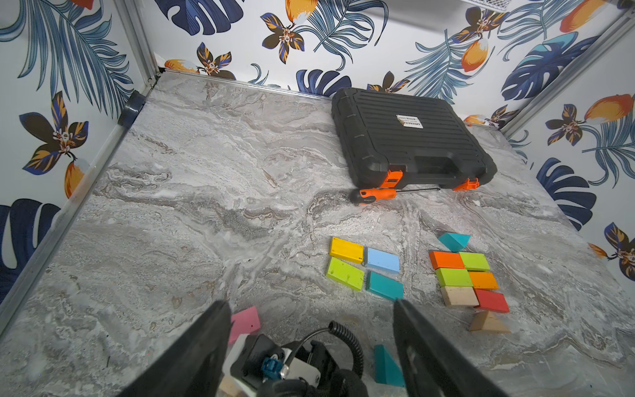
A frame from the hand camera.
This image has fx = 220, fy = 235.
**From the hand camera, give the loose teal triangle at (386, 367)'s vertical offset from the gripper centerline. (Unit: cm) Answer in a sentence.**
Aligning the fingers with the loose teal triangle at (386, 367), as seen in the wrist camera, takes a vertical move of 25 centimeters down.

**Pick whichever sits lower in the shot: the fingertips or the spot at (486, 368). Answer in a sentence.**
The spot at (486, 368) is lower in the shot.

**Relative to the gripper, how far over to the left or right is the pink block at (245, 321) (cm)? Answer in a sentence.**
Seen from the wrist camera, the pink block at (245, 321) is offset from the fingertips by 9 centimeters to the left.

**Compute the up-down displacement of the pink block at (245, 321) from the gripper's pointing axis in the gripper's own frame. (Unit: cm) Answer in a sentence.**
Seen from the wrist camera, the pink block at (245, 321) sits off the gripper axis vertically, at 20 centimeters down.

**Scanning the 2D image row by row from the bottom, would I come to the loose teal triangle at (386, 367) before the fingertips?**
Yes.

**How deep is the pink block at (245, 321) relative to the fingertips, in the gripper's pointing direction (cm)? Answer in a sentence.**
Projected onto the approach axis, the distance from the fingertips to the pink block at (245, 321) comes to 13 centimeters.

